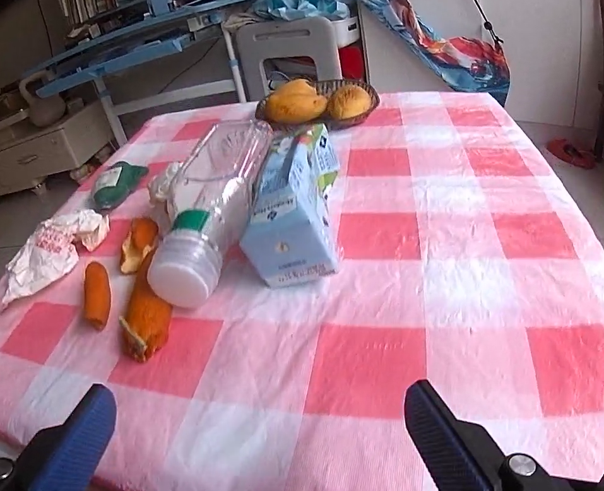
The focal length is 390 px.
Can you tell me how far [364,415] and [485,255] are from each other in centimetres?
13.1

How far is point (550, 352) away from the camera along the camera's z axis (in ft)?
0.532

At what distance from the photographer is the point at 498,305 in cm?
19.3

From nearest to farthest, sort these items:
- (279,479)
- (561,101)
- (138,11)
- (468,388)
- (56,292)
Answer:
(279,479), (468,388), (56,292), (561,101), (138,11)

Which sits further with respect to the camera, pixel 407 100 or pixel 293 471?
pixel 407 100

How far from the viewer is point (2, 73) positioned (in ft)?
4.860

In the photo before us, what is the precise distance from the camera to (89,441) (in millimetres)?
80

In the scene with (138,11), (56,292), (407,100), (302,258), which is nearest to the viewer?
(302,258)

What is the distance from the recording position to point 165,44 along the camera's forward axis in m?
0.900

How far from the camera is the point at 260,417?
16.2cm

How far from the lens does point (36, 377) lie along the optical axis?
0.189 metres

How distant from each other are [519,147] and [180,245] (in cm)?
32.2

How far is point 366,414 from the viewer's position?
0.157m

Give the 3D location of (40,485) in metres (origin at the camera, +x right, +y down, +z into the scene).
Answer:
(-0.052, 0.048, 0.054)

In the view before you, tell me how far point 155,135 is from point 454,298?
16.93 inches

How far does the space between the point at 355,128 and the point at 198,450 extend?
0.348 meters

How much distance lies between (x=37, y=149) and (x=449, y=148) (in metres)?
1.633

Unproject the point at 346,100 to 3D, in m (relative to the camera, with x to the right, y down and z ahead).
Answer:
(0.051, -0.159, 0.402)

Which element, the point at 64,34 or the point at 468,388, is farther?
the point at 64,34

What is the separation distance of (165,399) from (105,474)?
50 mm

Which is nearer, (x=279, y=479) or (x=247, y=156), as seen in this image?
(x=279, y=479)

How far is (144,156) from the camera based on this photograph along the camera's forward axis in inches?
16.92

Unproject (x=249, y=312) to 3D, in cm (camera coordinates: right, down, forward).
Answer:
(-3.0, 3.8, 21.7)
